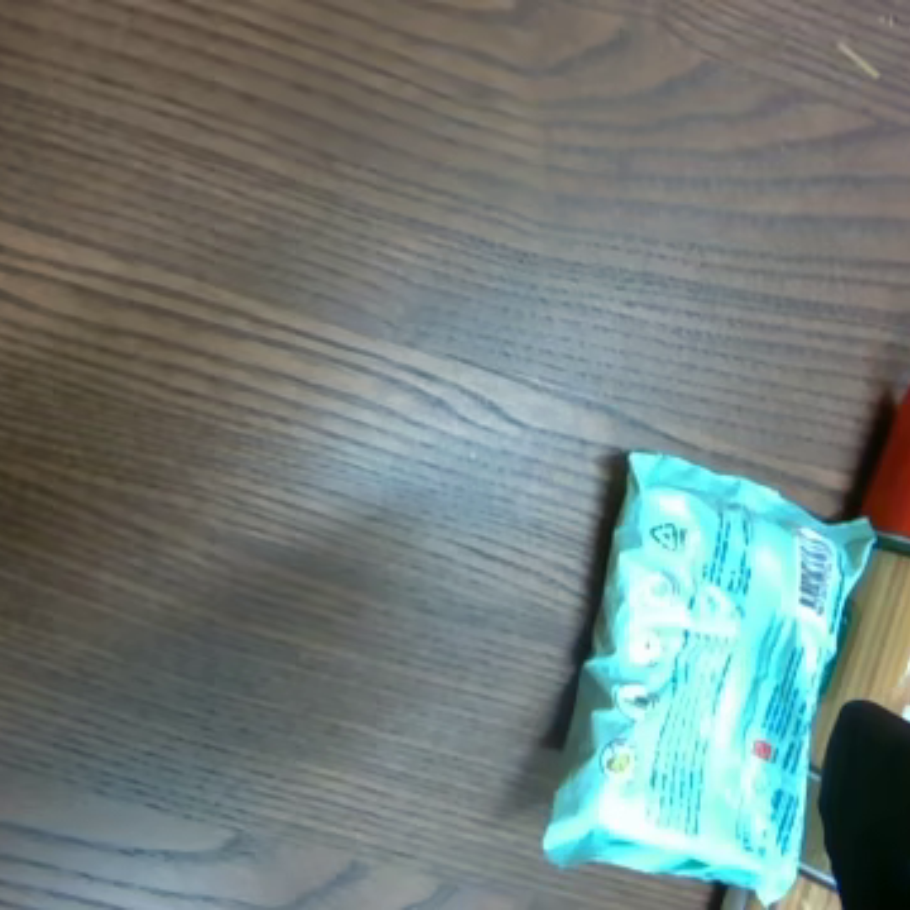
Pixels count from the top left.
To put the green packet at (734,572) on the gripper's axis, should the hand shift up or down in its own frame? Down
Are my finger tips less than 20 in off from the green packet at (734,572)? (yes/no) Yes
